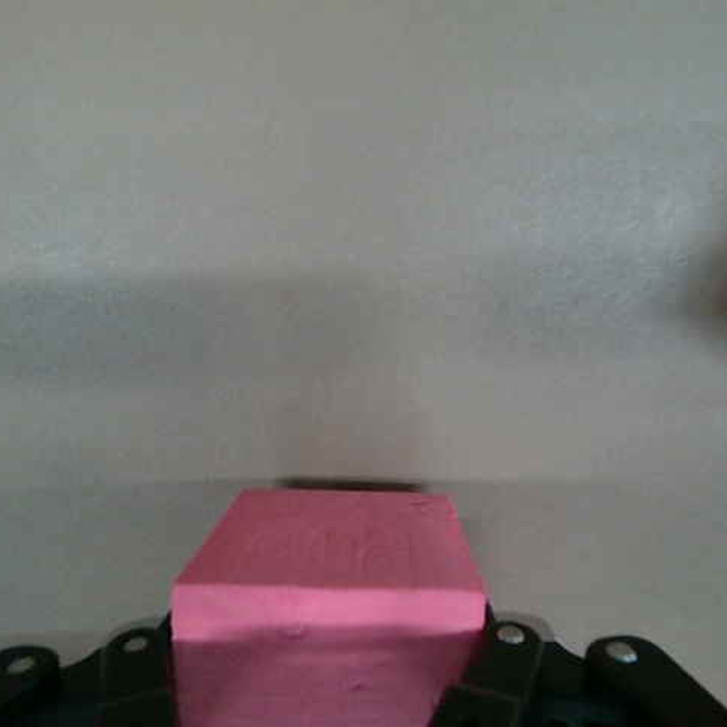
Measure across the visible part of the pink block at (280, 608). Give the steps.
Actual span ≈ 5.9 cm
Opposite edges: (171, 608), (483, 608)
Apparent span = 483 - 171 = 312 px
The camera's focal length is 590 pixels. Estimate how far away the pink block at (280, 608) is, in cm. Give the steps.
Depth = focal length * actual span / apparent span = 590 * 5.9 / 312 = 11.2 cm
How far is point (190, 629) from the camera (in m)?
0.110
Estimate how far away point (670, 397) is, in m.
0.175
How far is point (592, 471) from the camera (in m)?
0.179
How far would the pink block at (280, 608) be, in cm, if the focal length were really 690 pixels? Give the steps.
Depth = focal length * actual span / apparent span = 690 * 5.9 / 312 = 13.0 cm
